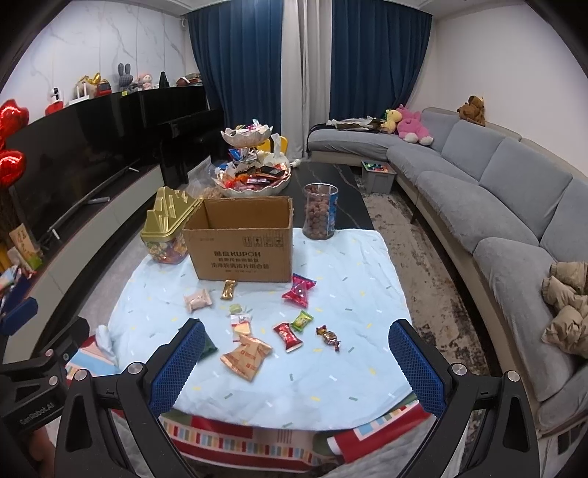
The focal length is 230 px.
Prompt: Please tell me the depth of the point at <151, 342> as seen from the camera. Measure in meters. Reply in plain English.
Response: It's roughly 0.39 metres from the lens.

Prompt: Range to the point at <383, 183> (meters)? Reply in plain English.
Response: About 1.79 metres.

Prompt: Which is farther from the spot the photo was taken from, the point at <269, 75> or the point at <125, 150>? Reply in plain English.
Response: It would be the point at <269, 75>.

Prompt: Which of the point at <128, 250> and the point at <284, 59> is the camera farther from? Reply in plain English.
Response: The point at <284, 59> lies farther out.

Prompt: Distance, the point at <383, 183> to the point at <135, 108> (meters)? Reply in plain English.
Response: I get 2.28 metres.

